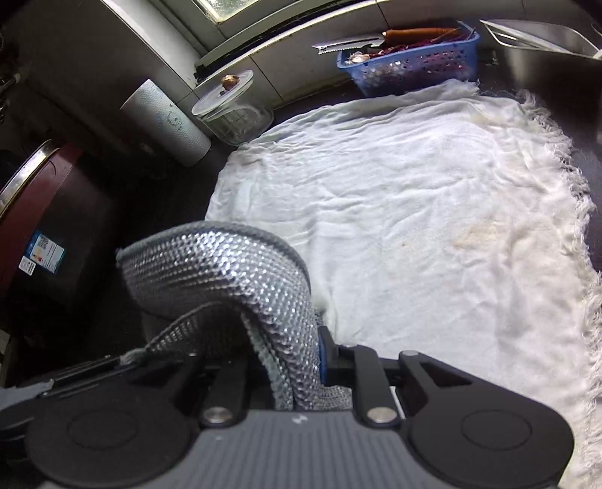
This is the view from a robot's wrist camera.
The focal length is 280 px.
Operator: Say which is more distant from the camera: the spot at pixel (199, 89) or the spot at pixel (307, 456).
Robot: spot at pixel (199, 89)
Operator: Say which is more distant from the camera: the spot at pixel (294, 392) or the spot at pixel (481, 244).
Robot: spot at pixel (481, 244)
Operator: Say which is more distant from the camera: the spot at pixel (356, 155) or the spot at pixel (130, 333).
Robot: spot at pixel (130, 333)
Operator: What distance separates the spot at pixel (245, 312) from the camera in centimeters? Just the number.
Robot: 8.7
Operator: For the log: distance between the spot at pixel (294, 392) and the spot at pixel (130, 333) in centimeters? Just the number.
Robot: 31.2
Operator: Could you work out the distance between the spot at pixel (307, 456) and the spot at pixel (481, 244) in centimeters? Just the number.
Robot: 16.1
